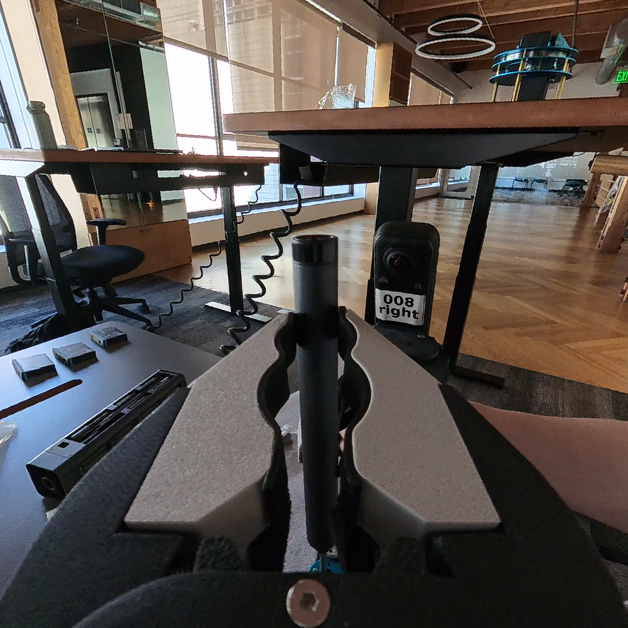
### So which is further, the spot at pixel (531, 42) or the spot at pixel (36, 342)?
the spot at pixel (36, 342)

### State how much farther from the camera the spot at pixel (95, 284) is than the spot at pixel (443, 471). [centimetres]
194 cm

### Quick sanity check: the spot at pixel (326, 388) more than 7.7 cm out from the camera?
yes

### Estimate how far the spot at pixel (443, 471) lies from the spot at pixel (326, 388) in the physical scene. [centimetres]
8 cm

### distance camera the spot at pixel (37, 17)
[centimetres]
247 cm

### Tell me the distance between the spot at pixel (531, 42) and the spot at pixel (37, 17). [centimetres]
307 cm

